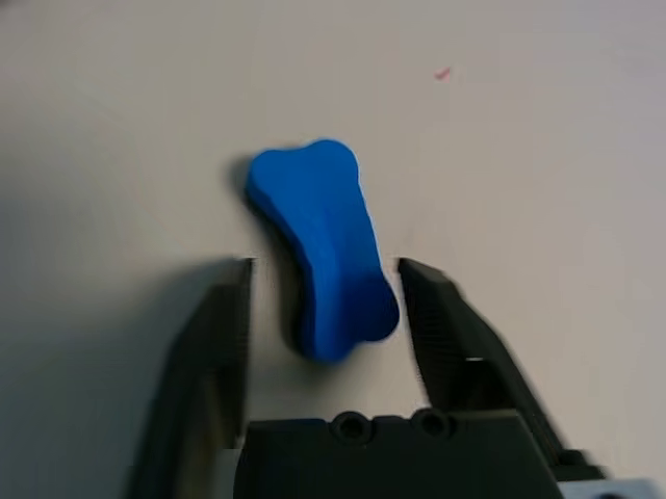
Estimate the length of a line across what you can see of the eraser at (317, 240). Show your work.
Actual span ≈ 7.7 cm
Edge pixels: (292, 148), (349, 352)
Span in the image = √((349 − 292)² + (352 − 148)²) = 212 px
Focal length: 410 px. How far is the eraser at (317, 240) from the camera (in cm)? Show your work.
Depth = focal length × actual span ÷ span in the image = 410 × 7.7 ÷ 212 = 14.9 cm
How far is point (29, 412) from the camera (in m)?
0.12
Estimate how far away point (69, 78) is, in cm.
14.9
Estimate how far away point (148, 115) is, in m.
0.15
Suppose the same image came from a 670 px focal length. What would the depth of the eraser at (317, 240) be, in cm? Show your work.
Depth = focal length × actual span ÷ span in the image = 670 × 7.7 ÷ 212 = 24.3 cm
